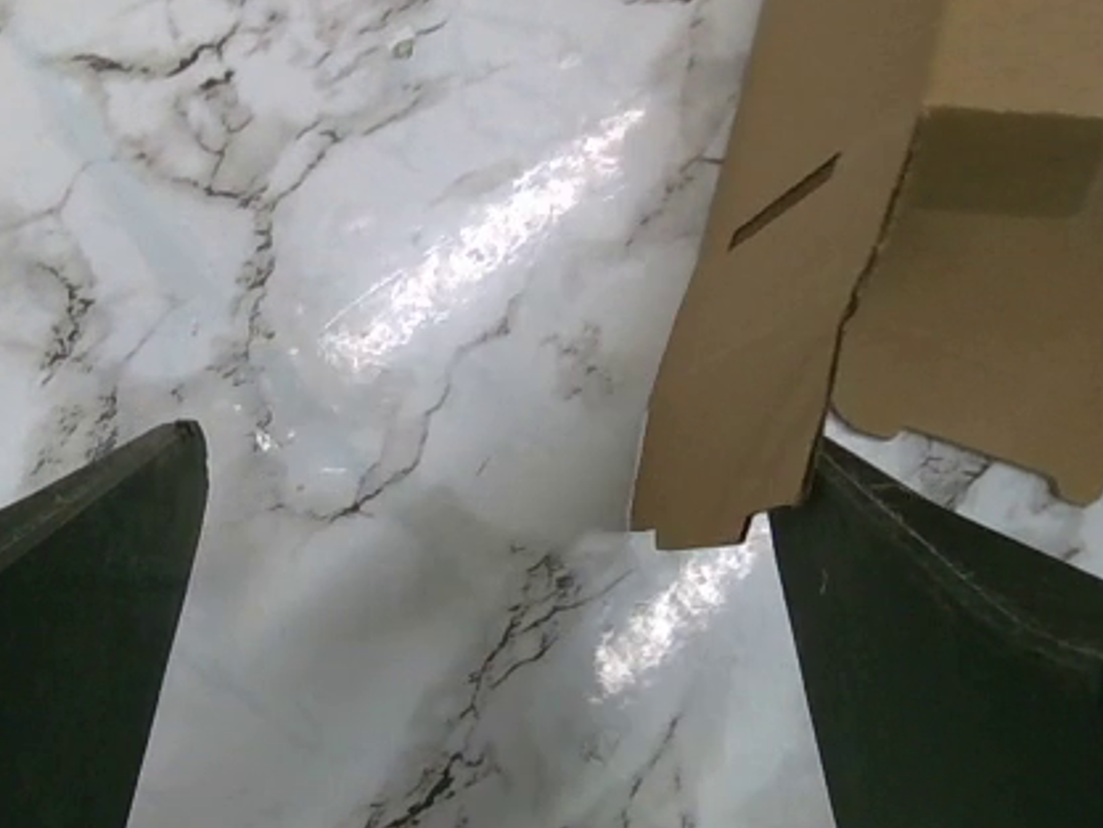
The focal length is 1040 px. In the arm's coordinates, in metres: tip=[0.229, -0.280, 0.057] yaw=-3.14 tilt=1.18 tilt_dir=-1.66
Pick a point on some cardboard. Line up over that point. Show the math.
Cardboard: at (1022, 337)
Where the gripper would land: (438, 491)
Gap right in the image ≈ 0.126 m
Gap up in the image ≈ 0.037 m
Image right, in the arm's axes = (cos(yaw), sin(yaw)) = (cos(-3.14), sin(-3.14)) = (-1.000, -0.002)
Image up, in the arm's axes = (-sin(yaw), cos(yaw)) = (0.002, -1.000)
Move = gap right * image right + gap up * image up = 0.126 * (-1.000, -0.002) + 0.037 * (0.002, -1.000) = (-0.126, -0.037) m
New position = tip + move = (0.229, -0.280) + (-0.126, -0.037) = (0.103, -0.317) m
Distance to move = sqrt((-0.126)^2 + (-0.037)^2) = 0.131 m
Lined up before moving (within 0.02 m)? 0.131 >= 0.02, so no
